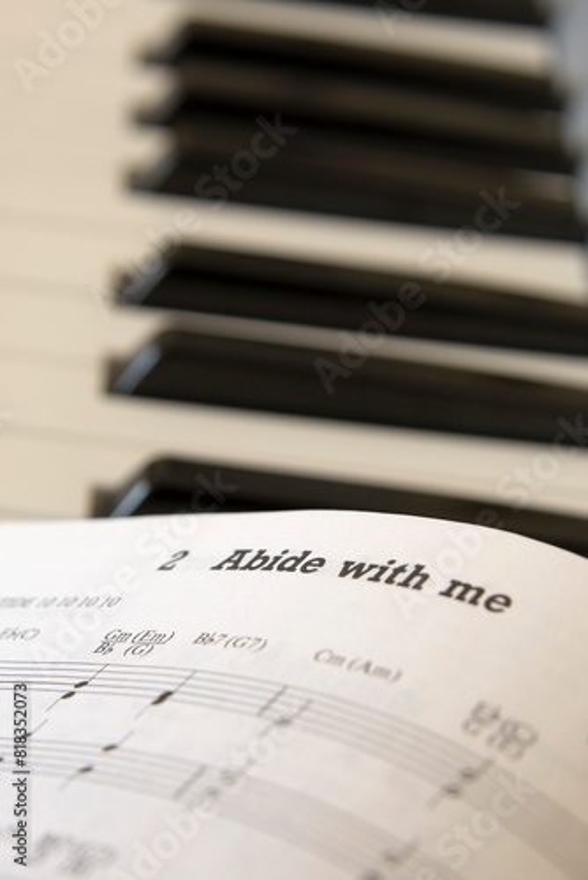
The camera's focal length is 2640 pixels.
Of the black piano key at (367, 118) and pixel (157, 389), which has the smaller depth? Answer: pixel (157, 389)
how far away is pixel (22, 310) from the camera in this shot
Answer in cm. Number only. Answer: 50.8
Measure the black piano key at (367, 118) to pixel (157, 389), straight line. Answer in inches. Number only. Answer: 4.4
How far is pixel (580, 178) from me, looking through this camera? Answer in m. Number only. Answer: 0.554
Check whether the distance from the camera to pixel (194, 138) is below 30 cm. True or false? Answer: False.
